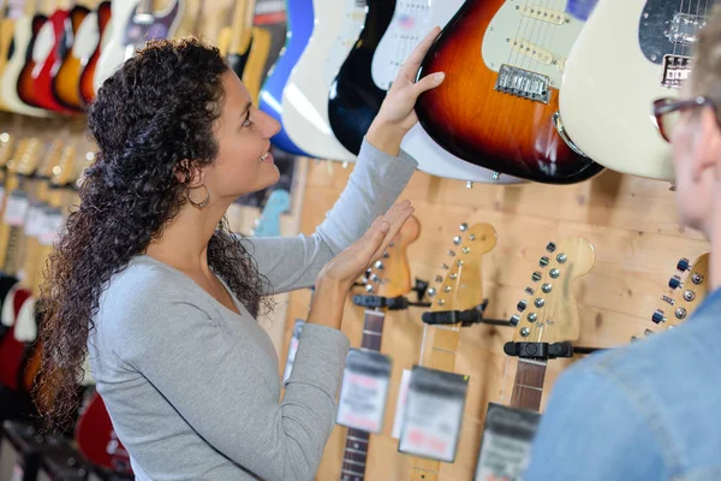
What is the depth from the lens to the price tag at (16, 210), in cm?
349.0
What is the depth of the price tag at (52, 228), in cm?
331.8
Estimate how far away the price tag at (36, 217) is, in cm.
340.0
